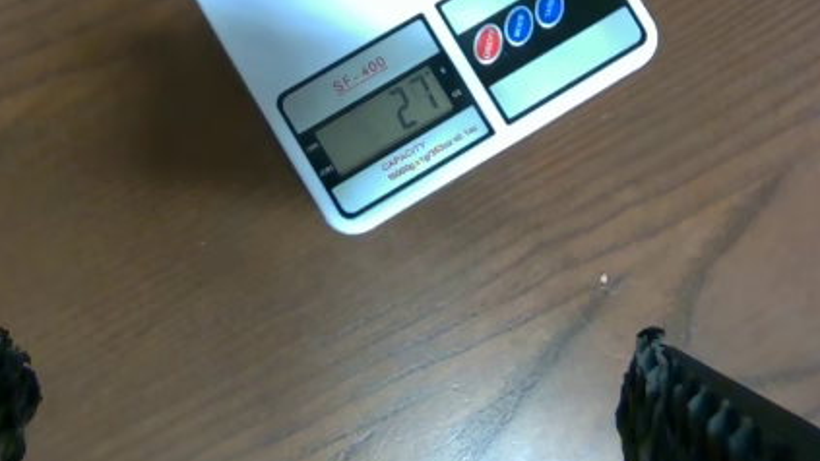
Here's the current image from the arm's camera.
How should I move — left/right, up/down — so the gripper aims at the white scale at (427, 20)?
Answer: 38 mm to the right; 12 mm up
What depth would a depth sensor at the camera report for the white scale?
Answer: Roughly 246 mm
